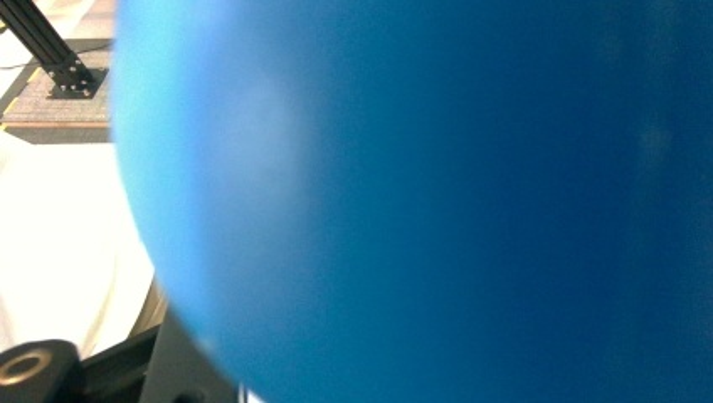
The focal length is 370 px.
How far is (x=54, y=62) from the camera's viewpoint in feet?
3.981

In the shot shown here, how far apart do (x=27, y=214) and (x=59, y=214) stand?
0.073 ft

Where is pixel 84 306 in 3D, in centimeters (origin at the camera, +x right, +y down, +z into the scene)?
(-23.6, 9.2, 31.6)

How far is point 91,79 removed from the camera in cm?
132.6

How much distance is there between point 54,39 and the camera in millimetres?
1176

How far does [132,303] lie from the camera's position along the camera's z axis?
35.4 centimetres

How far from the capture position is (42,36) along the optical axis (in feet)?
3.742

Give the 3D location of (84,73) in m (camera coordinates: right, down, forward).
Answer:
(-0.983, -0.464, 1.314)

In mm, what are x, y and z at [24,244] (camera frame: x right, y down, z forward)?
(-279, 37, 306)

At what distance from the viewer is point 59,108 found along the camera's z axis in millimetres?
1247

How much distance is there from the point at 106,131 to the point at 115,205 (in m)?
1.002

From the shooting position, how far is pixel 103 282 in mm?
332

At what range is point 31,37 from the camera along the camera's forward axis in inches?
44.16

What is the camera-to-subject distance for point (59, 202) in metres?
0.346
